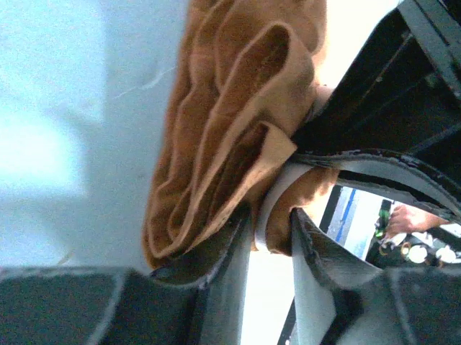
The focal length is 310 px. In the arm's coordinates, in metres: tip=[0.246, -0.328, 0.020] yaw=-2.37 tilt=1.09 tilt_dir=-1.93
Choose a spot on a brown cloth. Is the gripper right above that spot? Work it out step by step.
Brown cloth: at (243, 89)
Going straight down, the gripper lands at: (244, 205)
Gap right in the image ≈ -0.021 m
Gap up in the image ≈ 0.064 m
Image right, in the arm's axes = (cos(yaw), sin(yaw)) = (cos(-2.37), sin(-2.37)) = (-0.717, -0.697)
Image up, in the arm's axes = (-sin(yaw), cos(yaw)) = (0.697, -0.717)
Move = gap right · image right + gap up · image up = -0.021 · (-0.717, -0.697) + 0.064 · (0.697, -0.717) = (0.060, -0.031) m
Target = tip + move = (0.246, -0.328) + (0.060, -0.031) = (0.306, -0.359) m
Length of the move = √(0.060² + (-0.031)²) = 0.068 m
Lined up (within 0.02 m)? 0.068 ≥ 0.02, so no
